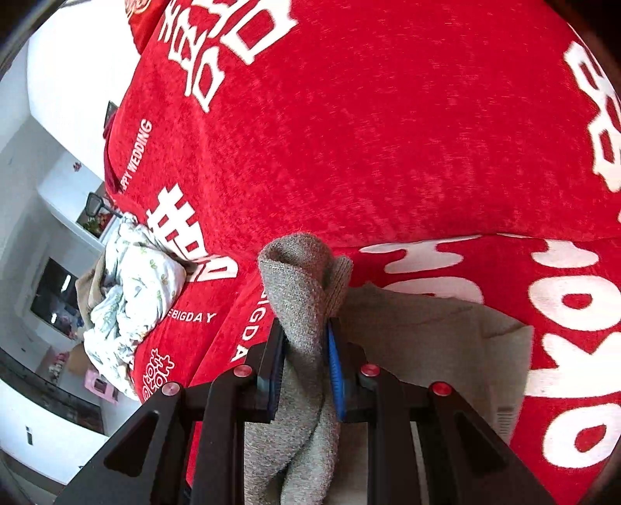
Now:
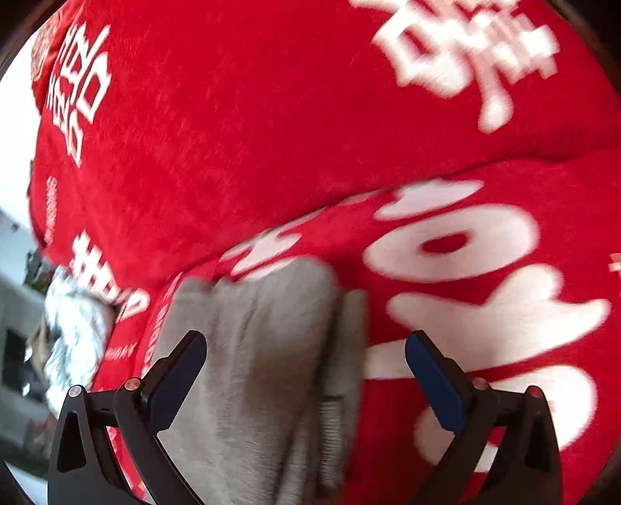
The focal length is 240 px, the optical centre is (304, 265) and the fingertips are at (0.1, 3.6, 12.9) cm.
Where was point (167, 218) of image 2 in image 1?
[336, 201]
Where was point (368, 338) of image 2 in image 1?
[530, 363]
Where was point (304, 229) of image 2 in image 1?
[465, 250]
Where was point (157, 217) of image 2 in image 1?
[321, 196]
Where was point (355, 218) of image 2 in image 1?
[514, 255]
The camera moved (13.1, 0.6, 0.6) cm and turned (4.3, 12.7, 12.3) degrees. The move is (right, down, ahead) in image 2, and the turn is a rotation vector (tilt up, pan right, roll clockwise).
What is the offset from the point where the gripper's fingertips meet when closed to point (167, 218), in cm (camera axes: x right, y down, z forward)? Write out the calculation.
Same point in image 1: (336, 201)
Lens distortion: too large to triangulate
Depth by eye ≈ 25.6 cm
Right of the camera ≈ -16.9 cm
Down from the camera ≈ -5.8 cm
Offset = (right, down, depth) - fingertips = (-16.9, -5.8, 25.6) - (0.1, 3.6, 12.9) = (-17.0, -9.4, 12.7) cm
Would the fingertips close on that exact spot? no
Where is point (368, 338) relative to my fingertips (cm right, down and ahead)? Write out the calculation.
Same point in image 1: (530, 363)
Lens distortion: too large to triangulate
Depth by eye ≈ 15.2 cm
Right of the camera ≈ 4.3 cm
Down from the camera ≈ 4.9 cm
Offset = (right, down, depth) - fingertips = (4.3, 4.9, 15.2) - (0.1, 3.6, 12.9) = (4.2, 1.3, 2.3) cm
Would the fingertips close on that exact spot? no
